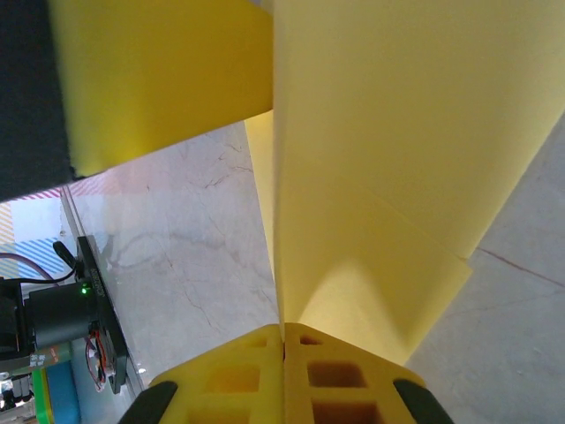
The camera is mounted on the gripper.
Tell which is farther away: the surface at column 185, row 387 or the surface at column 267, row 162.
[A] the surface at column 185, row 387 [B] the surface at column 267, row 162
[B]
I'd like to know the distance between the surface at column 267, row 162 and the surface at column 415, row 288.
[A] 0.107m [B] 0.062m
[B]
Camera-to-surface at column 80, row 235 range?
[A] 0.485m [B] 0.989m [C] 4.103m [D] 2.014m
[A]
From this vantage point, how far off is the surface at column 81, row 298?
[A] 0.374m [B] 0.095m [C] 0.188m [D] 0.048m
[A]
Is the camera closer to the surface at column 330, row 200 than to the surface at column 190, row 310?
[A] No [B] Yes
[B]
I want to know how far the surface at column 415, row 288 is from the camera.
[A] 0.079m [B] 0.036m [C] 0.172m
[A]
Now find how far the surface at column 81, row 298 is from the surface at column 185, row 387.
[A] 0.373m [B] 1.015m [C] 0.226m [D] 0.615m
[A]
